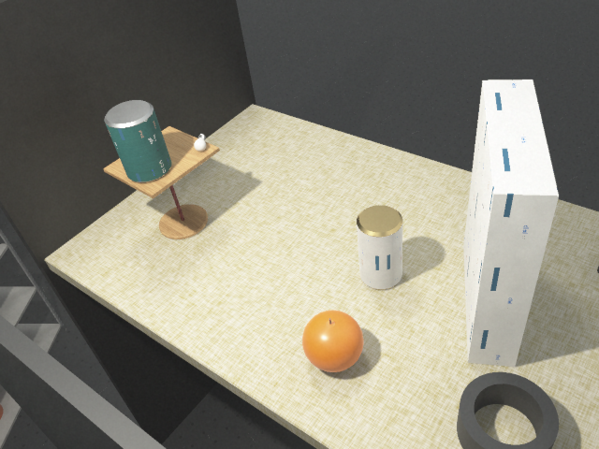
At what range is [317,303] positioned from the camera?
2.823 feet

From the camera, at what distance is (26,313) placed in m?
1.907

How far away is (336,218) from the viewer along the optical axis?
0.996 meters

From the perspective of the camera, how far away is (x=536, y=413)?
2.177 ft

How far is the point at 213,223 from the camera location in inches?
40.36

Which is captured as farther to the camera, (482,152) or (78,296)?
(78,296)

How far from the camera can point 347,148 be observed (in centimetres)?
114.6

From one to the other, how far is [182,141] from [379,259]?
1.312ft

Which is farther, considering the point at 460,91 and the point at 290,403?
the point at 460,91

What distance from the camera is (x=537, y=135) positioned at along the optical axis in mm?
614

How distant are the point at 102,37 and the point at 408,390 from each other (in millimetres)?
745

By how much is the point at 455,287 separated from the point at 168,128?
1.833 ft

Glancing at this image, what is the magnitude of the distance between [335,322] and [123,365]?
0.723 m

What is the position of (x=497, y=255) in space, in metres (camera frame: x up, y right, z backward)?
(-0.034, 0.215, -0.611)

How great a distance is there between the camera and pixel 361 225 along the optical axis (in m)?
0.798

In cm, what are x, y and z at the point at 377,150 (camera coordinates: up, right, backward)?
(15.0, 15.7, -112.9)

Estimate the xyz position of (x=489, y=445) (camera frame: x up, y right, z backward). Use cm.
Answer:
(-24.6, 21.1, -62.4)

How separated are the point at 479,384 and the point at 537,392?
65 millimetres

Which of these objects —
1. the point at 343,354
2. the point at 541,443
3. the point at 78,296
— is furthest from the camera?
the point at 78,296

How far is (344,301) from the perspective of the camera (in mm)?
857

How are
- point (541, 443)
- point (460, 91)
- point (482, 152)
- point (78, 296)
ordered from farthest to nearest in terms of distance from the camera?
point (460, 91) → point (78, 296) → point (482, 152) → point (541, 443)

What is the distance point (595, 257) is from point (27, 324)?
5.603 ft
